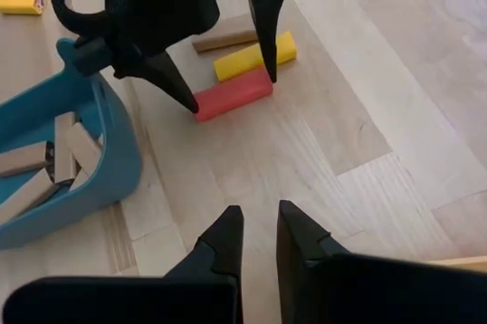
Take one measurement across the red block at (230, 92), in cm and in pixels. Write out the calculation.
Actual size ≈ 2.7 cm
Opposite edges: (225, 80), (236, 108)
Size in pixels = √((236 − 225)² + (108 − 80)²) = 30 px
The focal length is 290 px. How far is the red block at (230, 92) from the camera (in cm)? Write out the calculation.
Depth = focal length × actual size / size in pixels = 290 × 2.7 / 30 = 26.1 cm
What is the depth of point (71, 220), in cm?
26.8
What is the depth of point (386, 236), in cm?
21.5
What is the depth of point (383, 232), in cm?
21.6
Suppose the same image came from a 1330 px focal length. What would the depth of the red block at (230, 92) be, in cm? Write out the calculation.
Depth = focal length × actual size / size in pixels = 1330 × 2.7 / 30 = 119.7 cm
